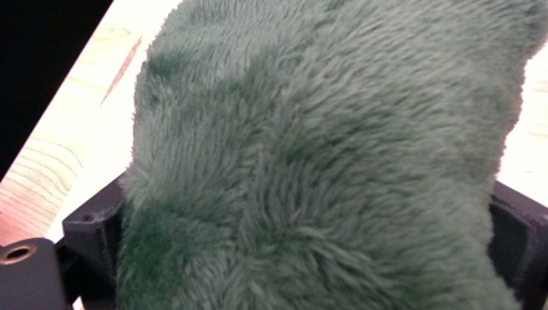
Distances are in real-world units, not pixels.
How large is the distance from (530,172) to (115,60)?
1.273 feet

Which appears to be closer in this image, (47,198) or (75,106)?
(47,198)

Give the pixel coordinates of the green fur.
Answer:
(323, 168)

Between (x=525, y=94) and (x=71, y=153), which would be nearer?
(x=525, y=94)

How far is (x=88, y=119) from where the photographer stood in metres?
0.29

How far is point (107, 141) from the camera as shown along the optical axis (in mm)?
277

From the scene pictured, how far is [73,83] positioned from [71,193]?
13.5 centimetres

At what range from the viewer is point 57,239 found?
252 mm

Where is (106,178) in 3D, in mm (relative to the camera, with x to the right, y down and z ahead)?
(-156, 22, 262)

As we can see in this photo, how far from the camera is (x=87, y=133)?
287mm

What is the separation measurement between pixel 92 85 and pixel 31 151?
0.09 metres

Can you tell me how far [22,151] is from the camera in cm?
30.1

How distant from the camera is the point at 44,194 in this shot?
0.27m

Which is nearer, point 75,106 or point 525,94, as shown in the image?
point 525,94

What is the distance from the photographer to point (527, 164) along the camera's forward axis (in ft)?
0.60

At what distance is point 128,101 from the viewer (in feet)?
0.95

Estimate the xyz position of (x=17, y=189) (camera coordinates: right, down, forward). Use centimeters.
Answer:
(-26.0, 3.4, 28.4)

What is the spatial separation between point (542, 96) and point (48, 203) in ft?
1.38
